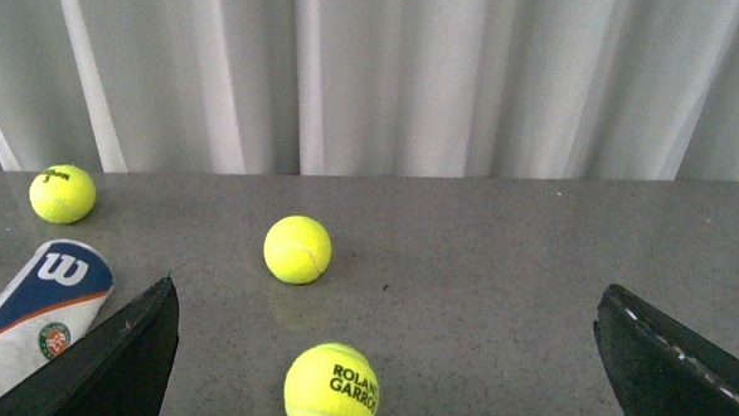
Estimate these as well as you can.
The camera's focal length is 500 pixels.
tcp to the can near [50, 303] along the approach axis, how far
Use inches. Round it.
approximately 9in
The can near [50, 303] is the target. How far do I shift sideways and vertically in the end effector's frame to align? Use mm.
243mm left; 219mm down
